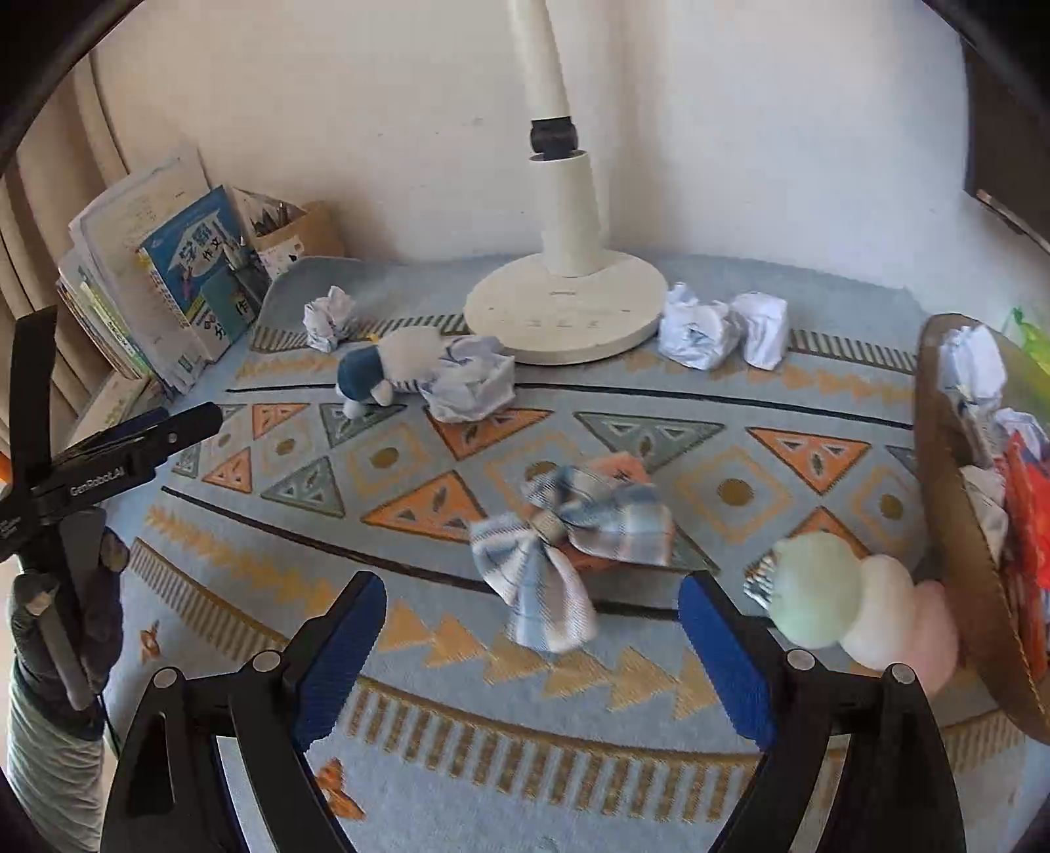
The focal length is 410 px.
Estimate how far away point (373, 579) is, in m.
0.100
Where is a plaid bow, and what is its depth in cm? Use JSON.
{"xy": [610, 520], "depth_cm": 15.2}
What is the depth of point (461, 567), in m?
0.187
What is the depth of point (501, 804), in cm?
11.8
